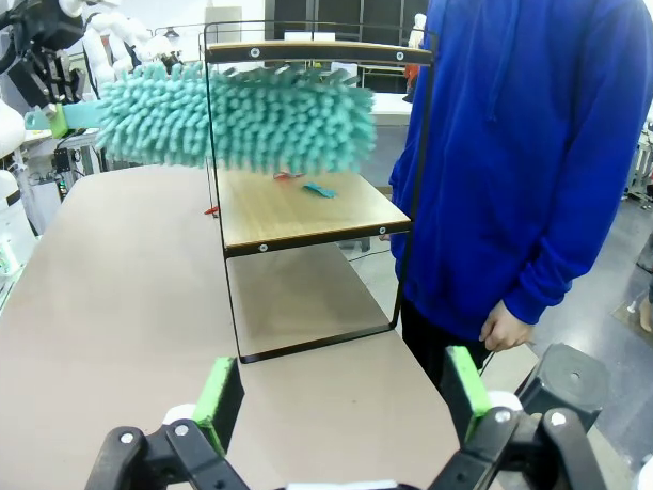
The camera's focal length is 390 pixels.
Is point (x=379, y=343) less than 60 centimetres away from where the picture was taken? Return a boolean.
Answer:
True
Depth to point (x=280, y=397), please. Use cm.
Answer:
About 39.8 centimetres from the camera.
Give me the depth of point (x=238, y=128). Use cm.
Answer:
It's roughly 33.0 centimetres from the lens.
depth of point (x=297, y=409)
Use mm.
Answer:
384 millimetres.
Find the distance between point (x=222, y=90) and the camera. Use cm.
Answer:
It's 32.6 centimetres away.
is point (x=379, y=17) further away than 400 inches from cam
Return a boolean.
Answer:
False
